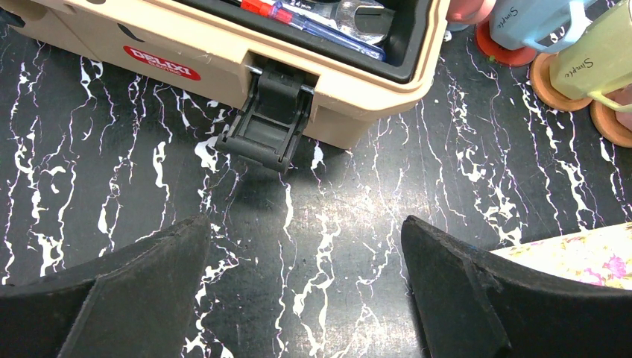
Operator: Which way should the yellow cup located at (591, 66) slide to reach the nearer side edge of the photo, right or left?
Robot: Right.
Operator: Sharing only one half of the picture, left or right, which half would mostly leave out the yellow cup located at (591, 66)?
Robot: Left.
